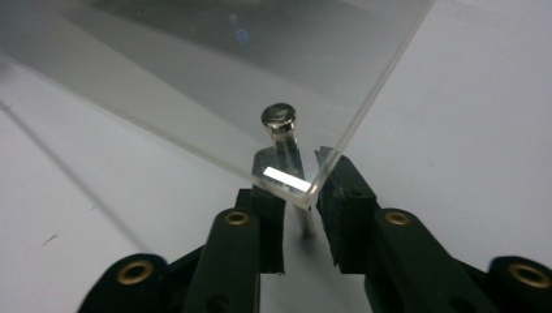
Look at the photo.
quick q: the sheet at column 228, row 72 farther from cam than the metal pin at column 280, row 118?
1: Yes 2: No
1
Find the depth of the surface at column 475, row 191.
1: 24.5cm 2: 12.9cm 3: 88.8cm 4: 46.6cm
2
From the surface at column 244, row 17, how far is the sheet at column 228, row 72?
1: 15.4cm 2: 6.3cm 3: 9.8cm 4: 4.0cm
2
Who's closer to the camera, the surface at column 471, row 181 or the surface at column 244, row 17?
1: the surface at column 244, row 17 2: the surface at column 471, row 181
2
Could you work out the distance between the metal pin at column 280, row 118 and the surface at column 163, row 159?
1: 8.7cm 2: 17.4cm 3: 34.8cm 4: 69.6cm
1
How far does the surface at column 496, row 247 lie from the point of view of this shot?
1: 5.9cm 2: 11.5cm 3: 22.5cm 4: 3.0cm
2
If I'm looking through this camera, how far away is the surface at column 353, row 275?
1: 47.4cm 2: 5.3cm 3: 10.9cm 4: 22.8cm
3
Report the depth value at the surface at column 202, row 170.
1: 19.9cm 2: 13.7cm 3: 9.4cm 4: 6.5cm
2
